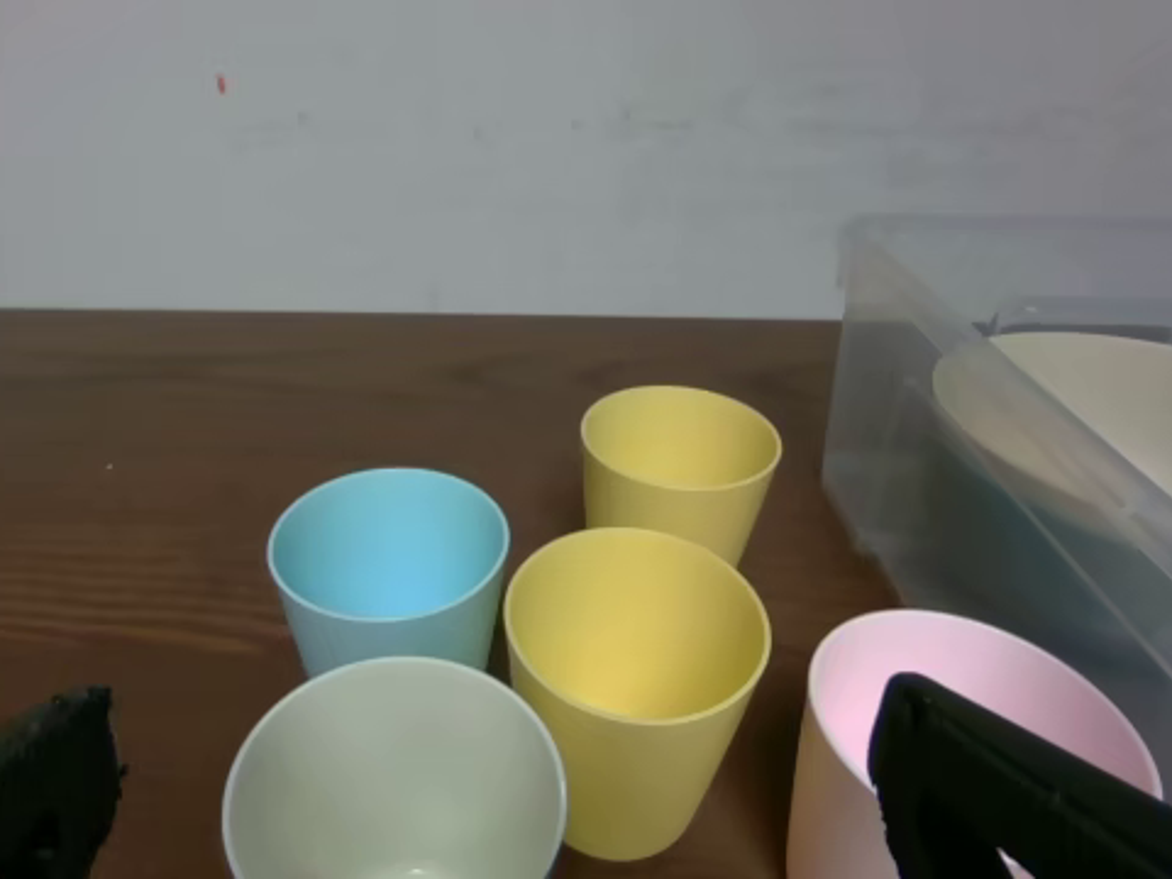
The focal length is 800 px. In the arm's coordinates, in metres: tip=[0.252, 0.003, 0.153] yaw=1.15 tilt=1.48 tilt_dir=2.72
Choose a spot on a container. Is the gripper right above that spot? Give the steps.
Container: at (1029, 538)
Spot straight below the gripper: below the picture
Offset right in the picture ~ 0.170 m
Offset up in the picture ~ 0.129 m
Picture right, in the arm's axes = (cos(yaw), sin(yaw)) = (cos(1.15), sin(1.15)) = (0.408, 0.913)
Picture up, in the arm's axes = (-sin(yaw), cos(yaw)) = (-0.913, 0.408)
Move = offset right * picture right + offset up * picture up = 0.170 * (0.408, 0.913) + 0.129 * (-0.913, 0.408) = (-0.048, 0.208) m
New position = tip + move = (0.252, 0.003) + (-0.048, 0.208) = (0.204, 0.211) m
Length of the move = sqrt((-0.048)**2 + 0.208**2) = 0.213 m
Lined up (within 0.02 m)? 0.213 >= 0.02, so no
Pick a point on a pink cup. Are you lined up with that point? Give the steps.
Pink cup: at (958, 650)
Spot straight below the gripper: below the picture
Offset right in the picture ~ 0.138 m
Offset up in the picture ~ 0.098 m
Picture right, in the arm's axes = (cos(yaw), sin(yaw)) = (cos(1.15), sin(1.15)) = (0.408, 0.913)
Picture up, in the arm's axes = (-sin(yaw), cos(yaw)) = (-0.913, 0.408)
Move = offset right * picture right + offset up * picture up = 0.138 * (0.408, 0.913) + 0.098 * (-0.913, 0.408) = (-0.033, 0.166) m
New position = tip + move = (0.252, 0.003) + (-0.033, 0.166) = (0.219, 0.169) m
Length of the move = sqrt((-0.033)**2 + 0.166**2) = 0.169 m
Lined up (within 0.02 m)? 0.169 >= 0.02, so no
